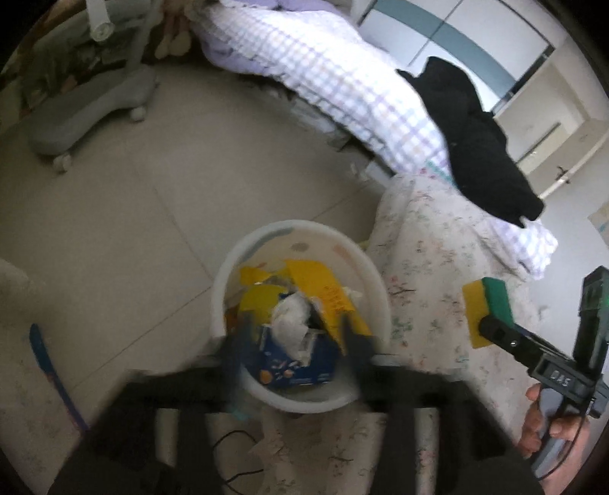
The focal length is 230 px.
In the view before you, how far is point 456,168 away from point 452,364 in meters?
0.404

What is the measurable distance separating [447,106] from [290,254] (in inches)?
21.53

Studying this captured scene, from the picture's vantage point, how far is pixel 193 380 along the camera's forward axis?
6.7 cm

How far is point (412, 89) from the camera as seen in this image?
43.5 cm

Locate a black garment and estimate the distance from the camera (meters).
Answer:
(479, 140), 0.379 meters

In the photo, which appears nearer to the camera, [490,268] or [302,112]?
[490,268]

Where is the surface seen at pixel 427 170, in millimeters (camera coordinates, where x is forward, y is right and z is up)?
(455, 298, 200)

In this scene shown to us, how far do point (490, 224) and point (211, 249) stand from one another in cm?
64.6

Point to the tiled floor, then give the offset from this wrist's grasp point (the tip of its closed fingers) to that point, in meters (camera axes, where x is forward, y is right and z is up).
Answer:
[133,209], offset (0.344, -0.415, 0.154)

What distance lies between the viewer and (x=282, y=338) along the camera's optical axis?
0.199 m

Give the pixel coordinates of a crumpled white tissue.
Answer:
(290, 318)

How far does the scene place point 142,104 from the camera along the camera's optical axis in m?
0.565

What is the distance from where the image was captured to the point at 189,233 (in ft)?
1.688

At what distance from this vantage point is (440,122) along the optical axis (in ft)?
1.322

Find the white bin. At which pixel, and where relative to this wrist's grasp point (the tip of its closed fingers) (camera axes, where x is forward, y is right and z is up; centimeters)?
(243, 248), offset (7.3, -4.8, 4.3)

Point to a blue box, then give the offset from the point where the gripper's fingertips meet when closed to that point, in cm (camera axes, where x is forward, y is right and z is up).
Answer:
(293, 369), offset (7.6, -0.5, -7.3)

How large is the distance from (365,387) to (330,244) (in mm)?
203

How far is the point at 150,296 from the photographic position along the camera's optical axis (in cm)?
42.0

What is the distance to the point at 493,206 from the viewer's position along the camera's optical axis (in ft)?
1.215

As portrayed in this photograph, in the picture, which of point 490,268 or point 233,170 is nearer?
point 490,268

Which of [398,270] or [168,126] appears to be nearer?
[398,270]

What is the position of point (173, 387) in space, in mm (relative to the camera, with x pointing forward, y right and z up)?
(61, -42, -44)
